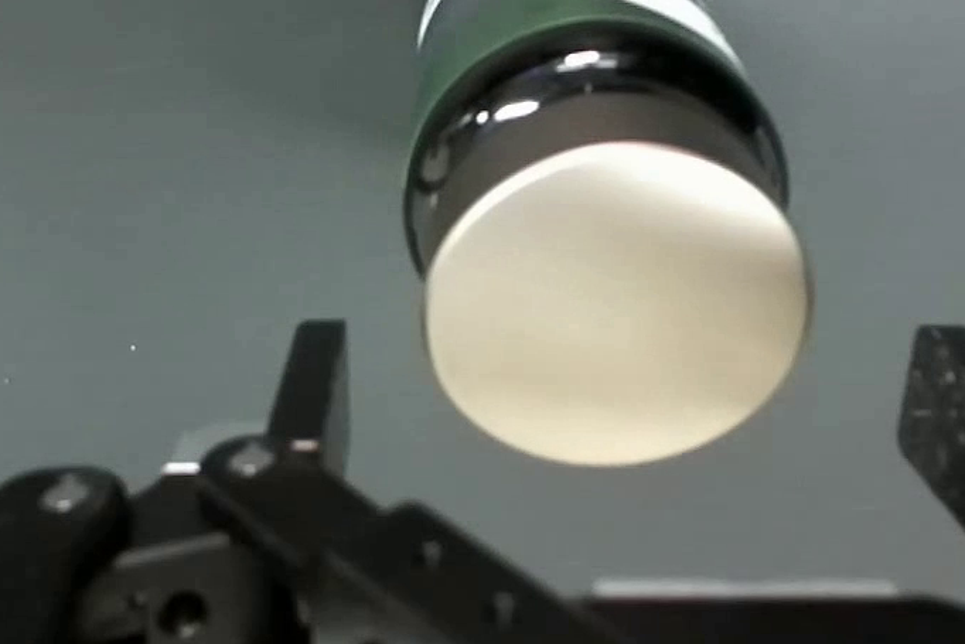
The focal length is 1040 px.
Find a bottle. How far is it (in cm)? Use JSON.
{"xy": [606, 249], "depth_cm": 14.2}
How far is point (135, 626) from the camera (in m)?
0.110
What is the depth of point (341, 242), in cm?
28.0
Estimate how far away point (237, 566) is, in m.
0.111
